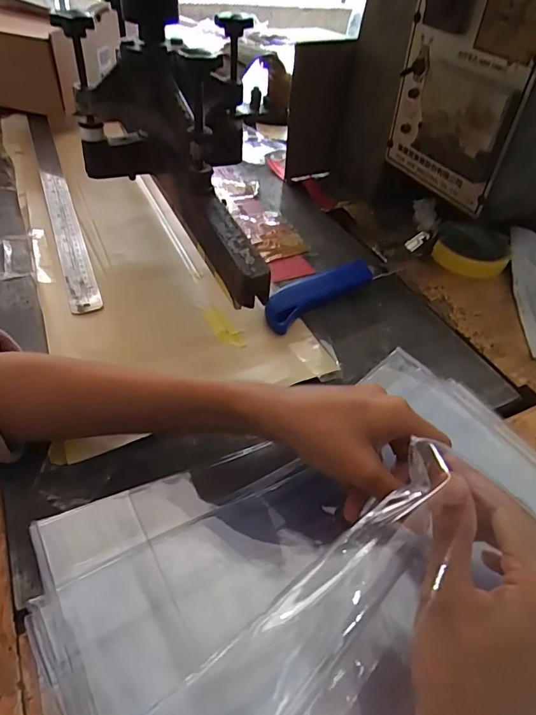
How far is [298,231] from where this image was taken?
52.6cm

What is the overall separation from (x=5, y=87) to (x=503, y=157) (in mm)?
674

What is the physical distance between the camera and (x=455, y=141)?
1.367 ft

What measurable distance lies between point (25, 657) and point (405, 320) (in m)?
0.39

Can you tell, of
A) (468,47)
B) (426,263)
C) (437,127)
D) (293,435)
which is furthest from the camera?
(426,263)

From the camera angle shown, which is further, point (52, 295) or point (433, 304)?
point (433, 304)

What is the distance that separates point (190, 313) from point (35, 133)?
1.598ft

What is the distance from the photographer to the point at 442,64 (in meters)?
0.41

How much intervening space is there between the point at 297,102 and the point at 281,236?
0.19 metres

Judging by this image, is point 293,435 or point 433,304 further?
point 433,304

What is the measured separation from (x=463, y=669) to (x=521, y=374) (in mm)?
298

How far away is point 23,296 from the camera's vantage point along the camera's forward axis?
407mm

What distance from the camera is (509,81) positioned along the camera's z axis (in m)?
0.36

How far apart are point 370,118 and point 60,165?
0.47 metres

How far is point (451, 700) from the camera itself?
6.78 inches

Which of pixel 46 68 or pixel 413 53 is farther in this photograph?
pixel 46 68

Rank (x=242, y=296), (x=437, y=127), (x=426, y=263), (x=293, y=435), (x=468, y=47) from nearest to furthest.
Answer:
1. (x=293, y=435)
2. (x=242, y=296)
3. (x=468, y=47)
4. (x=437, y=127)
5. (x=426, y=263)

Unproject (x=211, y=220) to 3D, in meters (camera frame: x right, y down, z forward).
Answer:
(-0.045, -0.111, 0.355)

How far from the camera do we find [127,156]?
17.27 inches

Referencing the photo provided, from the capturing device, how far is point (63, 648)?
0.18m

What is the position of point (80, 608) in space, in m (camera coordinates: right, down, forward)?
(-0.082, 0.110, 0.193)

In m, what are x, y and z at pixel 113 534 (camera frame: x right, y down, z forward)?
(-0.074, 0.085, 0.212)

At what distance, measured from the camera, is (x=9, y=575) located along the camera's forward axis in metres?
0.25
